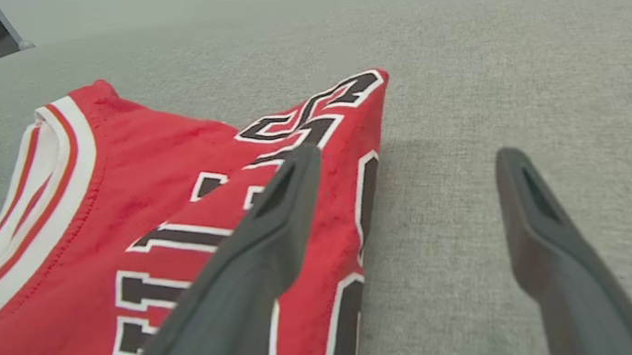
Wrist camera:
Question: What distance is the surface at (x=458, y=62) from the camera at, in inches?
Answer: 10.3 inches

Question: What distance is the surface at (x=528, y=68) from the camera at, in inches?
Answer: 9.3 inches

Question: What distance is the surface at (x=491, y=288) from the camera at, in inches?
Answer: 6.1 inches

